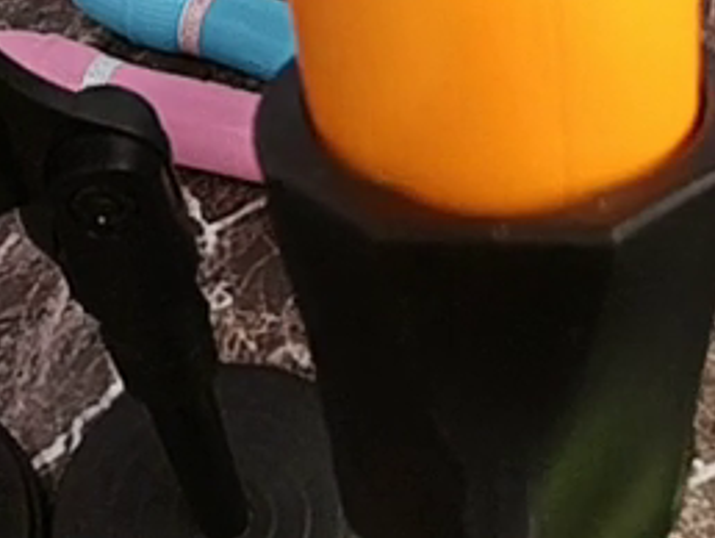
What's the depth to the point at <87, 250> (millimetres)? Just the number.
151

Guess how far the point at <466, 300> is from the lens. Measure in millimetres. Just the number.
60

Need depth of the point at <322, 262> from the camera. Measure in millimetres. Just the number.
66

Would you say the point at <569, 531> sits under 38 mm away from the camera?
Nope

The point at <347, 245> — depth (millimetres)? Just the number.
62

The point at <636, 178> — depth (millimetres)? Just the number.
61

What's the depth to the point at <611, 134> (millimetres)? Just the number.
59

